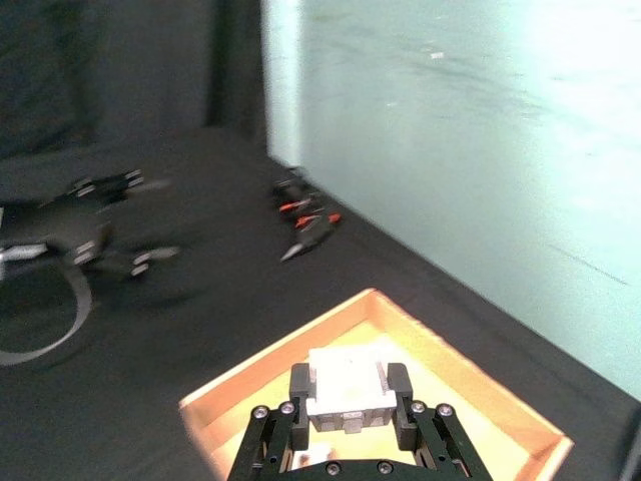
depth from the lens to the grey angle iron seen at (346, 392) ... 14.8 cm.
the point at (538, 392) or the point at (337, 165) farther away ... The point at (337, 165).
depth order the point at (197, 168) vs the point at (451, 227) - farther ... The point at (451, 227).
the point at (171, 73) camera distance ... 77.7 cm.
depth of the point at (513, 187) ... 66.7 cm.
